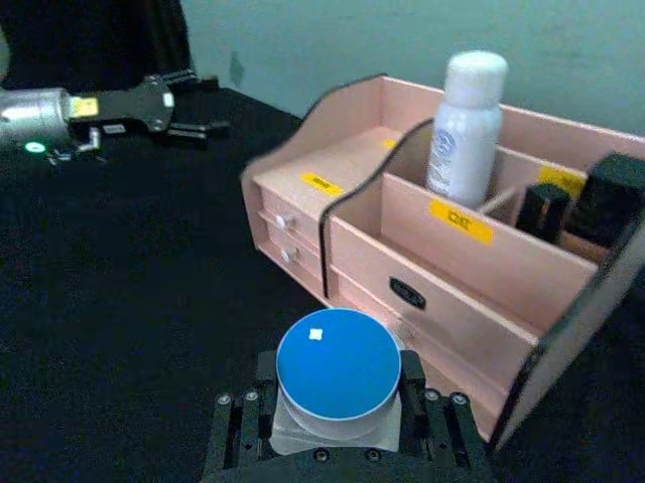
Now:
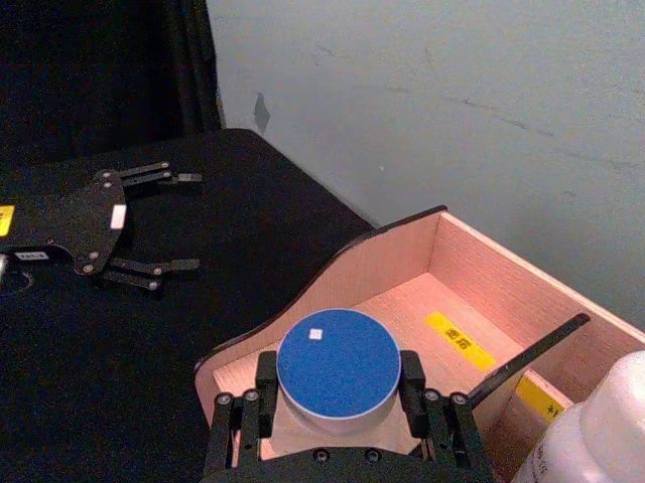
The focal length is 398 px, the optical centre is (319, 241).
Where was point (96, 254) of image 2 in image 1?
[160, 120]
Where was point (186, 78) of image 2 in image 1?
[163, 50]
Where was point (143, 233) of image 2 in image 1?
[160, 159]
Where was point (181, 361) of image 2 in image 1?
[217, 218]
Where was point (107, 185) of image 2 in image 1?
[154, 83]
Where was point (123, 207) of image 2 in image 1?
[170, 94]
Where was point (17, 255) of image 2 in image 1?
[104, 128]
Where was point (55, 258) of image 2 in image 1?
[129, 130]
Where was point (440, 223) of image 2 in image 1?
[384, 84]
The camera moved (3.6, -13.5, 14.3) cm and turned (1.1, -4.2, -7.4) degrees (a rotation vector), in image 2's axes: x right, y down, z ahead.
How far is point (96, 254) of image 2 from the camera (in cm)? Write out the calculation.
Same point in image 1: (160, 120)
Lens distortion: small
Without the rotation = (160, 120) rotated by (-1.1, 4.2, 7.4) degrees = (209, 114)
Parallax in y = 114 - 254 = -140 px
Pixels from centre = 114 - 241 = -127 px
Depth = (focal length * move down - pixels from centre * move ahead) / parallax = (398 * (-13.5) - (-127) * 14.3) / (-140) = (-5373 - (-1816.1)) / (-140) = -3556.9 / (-140) = 25.4 cm
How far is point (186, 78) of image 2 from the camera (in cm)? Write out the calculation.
Same point in image 1: (163, 50)
Lens distortion: small
Without the rotation = (163, 50) rotated by (-1.1, 4.2, 7.4) degrees = (221, 48)
Parallax in x = 221 - 186 = 35 px
Pixels from centre = 221 - 319 = -98 px
Depth = (focal length * move right - pixels from centre * move ahead) / parallax = (398 * 3.6 - (-98) * 14.3) / 35 = (1432.8 - (-1401.4)) / 35 = 2834.2 / 35 = 81.0 cm
